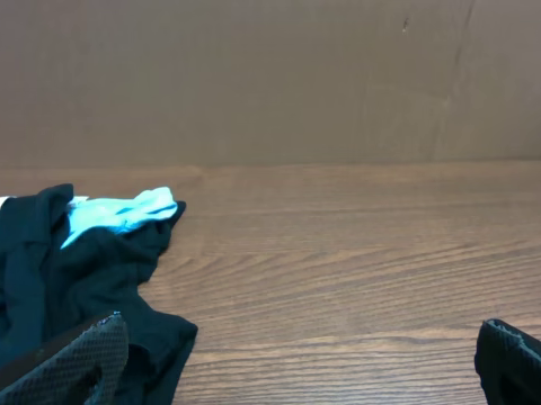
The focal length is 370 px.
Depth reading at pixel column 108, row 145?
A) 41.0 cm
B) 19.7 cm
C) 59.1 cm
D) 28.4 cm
C)
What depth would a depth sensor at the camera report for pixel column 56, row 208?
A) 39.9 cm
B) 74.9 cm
A)
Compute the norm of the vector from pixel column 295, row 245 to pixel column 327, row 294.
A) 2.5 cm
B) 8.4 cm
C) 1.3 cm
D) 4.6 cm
B)
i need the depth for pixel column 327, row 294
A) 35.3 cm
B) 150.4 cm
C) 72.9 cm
A)
